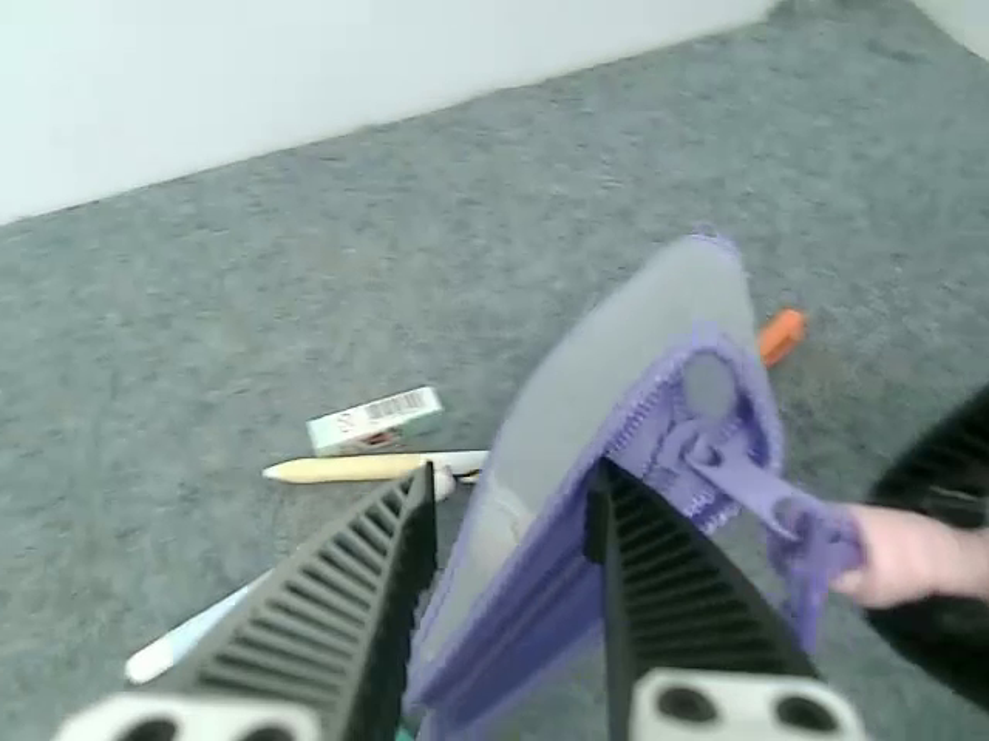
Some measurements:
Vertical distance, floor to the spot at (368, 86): 2.5 centimetres
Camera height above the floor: 28.5 centimetres
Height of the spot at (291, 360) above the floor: 0.0 centimetres
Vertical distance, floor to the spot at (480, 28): 4.5 centimetres
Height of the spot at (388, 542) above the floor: 18.5 centimetres
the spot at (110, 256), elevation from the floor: 0.0 centimetres
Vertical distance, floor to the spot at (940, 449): 18.7 centimetres
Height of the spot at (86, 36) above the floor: 9.0 centimetres
